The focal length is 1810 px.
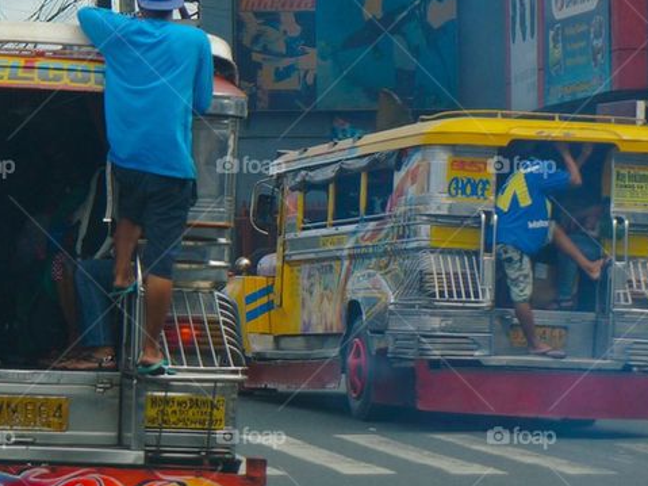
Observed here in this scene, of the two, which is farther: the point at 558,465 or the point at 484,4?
the point at 484,4

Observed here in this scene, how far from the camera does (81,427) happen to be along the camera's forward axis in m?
8.36

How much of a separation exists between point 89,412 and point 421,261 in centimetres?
663

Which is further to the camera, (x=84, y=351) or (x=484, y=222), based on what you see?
(x=484, y=222)

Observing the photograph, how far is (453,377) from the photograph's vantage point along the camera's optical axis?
14.7 m

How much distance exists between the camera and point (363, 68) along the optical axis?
4024 cm

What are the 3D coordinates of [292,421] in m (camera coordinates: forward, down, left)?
(15.70, 1.55, 0.27)

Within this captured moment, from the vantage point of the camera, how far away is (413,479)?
11.3m

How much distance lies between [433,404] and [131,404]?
6.60m

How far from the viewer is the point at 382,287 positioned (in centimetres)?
1543

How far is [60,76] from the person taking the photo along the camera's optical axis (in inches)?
327

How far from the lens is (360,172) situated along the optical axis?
53.6ft

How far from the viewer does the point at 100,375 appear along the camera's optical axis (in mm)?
8382

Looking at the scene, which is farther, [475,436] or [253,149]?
[253,149]

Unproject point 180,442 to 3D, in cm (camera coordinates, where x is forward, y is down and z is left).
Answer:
(836, 92, 66)

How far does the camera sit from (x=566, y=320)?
1512 cm

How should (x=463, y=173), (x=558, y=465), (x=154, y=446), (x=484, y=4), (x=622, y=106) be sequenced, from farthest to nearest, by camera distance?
(x=484, y=4), (x=622, y=106), (x=463, y=173), (x=558, y=465), (x=154, y=446)

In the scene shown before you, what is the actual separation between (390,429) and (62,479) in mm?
7271

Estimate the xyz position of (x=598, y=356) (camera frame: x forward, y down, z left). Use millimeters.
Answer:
(14990, 929, -2247)

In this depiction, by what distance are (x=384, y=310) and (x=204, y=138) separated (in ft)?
22.2

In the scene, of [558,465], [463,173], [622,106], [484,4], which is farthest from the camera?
[484,4]

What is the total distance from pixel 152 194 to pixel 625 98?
20.8 meters

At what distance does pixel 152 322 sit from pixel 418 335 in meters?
6.56
